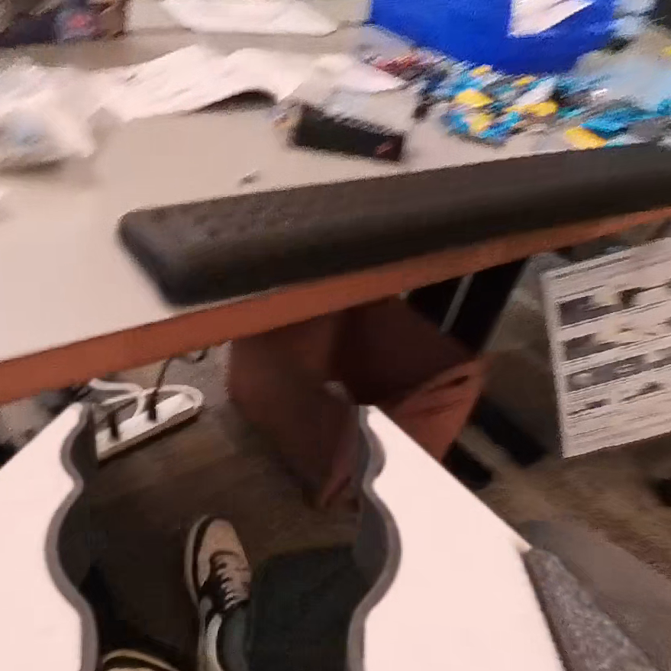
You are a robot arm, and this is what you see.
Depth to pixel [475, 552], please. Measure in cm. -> ~9.1 cm
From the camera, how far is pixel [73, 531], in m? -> ~0.088 m
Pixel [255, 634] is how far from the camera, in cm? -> ~71.9 cm
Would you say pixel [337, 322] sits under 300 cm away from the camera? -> yes
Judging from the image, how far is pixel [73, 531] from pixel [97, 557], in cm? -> ~99.2 cm
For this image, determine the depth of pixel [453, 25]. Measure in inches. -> ~38.9 in
